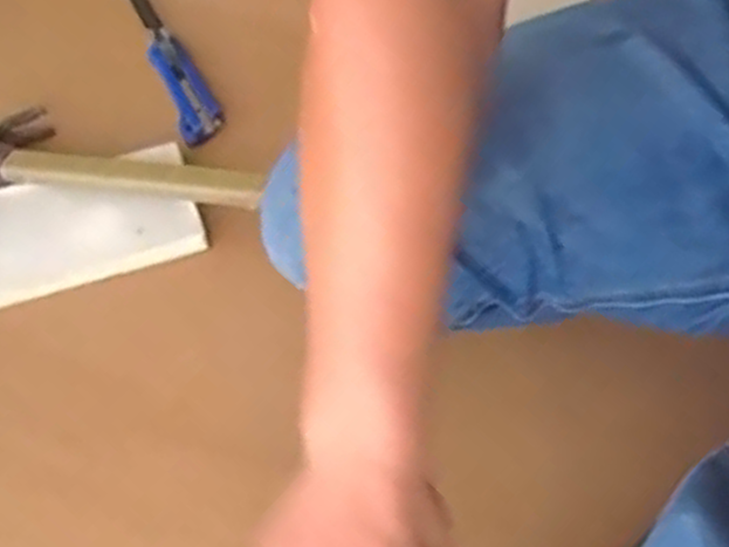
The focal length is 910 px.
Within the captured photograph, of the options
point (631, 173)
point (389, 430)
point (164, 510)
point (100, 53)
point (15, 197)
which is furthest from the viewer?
point (100, 53)

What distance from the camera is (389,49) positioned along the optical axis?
37.9 centimetres

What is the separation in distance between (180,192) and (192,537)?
0.251 metres

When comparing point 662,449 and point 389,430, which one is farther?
point 662,449

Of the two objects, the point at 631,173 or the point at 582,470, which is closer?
the point at 631,173

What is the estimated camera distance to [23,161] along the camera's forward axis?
71.5cm

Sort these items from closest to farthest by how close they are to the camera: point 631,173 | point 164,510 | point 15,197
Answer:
point 631,173 < point 164,510 < point 15,197

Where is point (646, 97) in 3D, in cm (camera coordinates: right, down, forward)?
(15.5, -9.6, 50.6)

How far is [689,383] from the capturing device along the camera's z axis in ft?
2.114

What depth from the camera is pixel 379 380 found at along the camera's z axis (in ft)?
1.332

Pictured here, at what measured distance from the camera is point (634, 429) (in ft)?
2.099

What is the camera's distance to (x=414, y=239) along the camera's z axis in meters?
0.401

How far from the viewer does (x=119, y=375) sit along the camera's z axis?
0.660 m

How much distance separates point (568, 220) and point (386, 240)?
5.86 inches

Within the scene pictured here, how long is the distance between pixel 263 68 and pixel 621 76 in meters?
0.430

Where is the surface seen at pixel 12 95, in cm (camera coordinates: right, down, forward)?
(-41.4, -20.9, 107.0)

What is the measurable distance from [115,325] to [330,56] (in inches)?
14.31

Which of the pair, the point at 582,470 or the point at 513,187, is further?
the point at 582,470

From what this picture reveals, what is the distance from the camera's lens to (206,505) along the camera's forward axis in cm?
62.2

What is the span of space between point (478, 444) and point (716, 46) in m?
0.301

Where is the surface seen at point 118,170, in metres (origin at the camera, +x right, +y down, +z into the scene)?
(-0.189, -0.079, 0.700)

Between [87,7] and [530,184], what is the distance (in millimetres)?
801

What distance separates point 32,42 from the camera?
3.501ft
